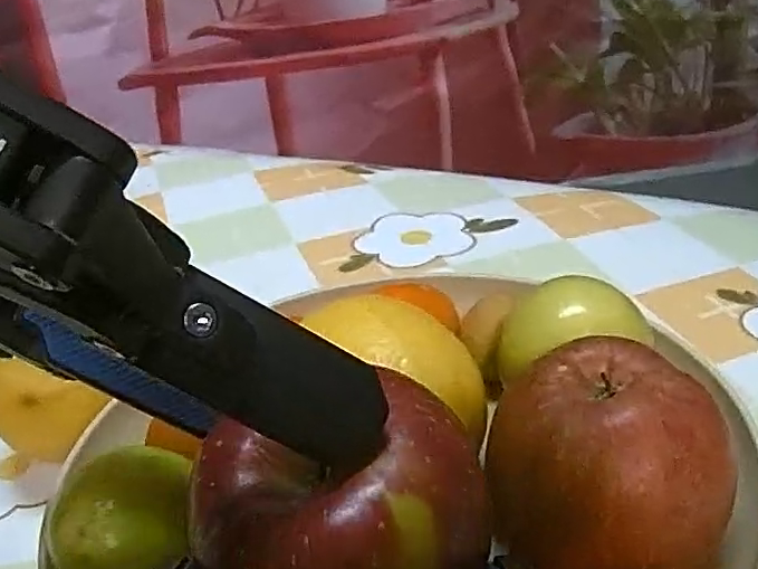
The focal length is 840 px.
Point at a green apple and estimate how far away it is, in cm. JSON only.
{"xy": [562, 310], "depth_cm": 22.8}
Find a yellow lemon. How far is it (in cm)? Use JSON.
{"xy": [382, 330], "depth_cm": 21.5}
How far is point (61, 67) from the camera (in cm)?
82.6
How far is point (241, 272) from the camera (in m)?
0.378
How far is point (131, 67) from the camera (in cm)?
84.8
